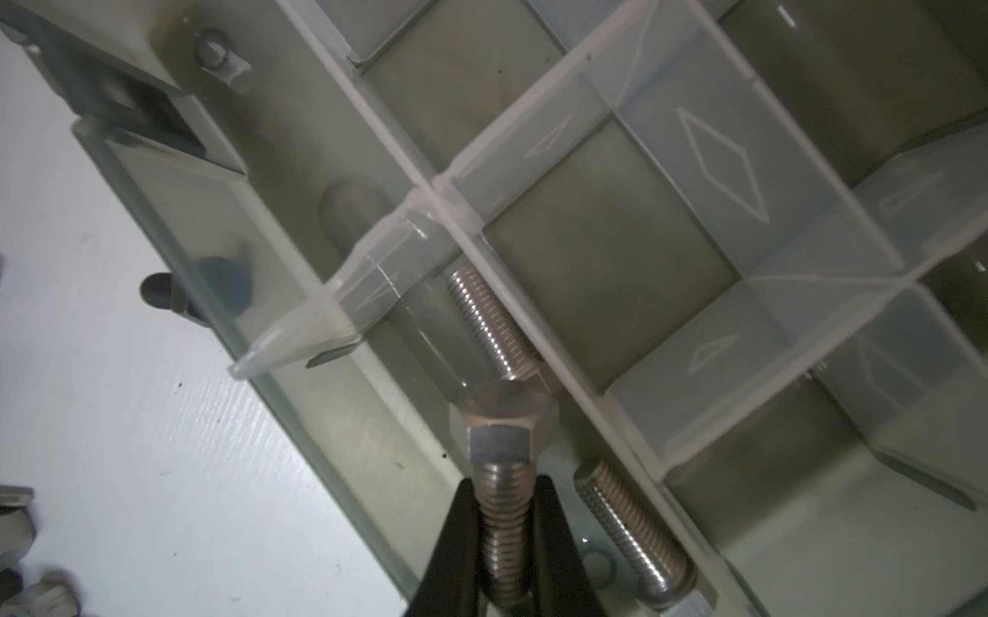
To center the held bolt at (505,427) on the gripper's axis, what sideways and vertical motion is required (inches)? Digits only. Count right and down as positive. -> [+0.0, -1.2]
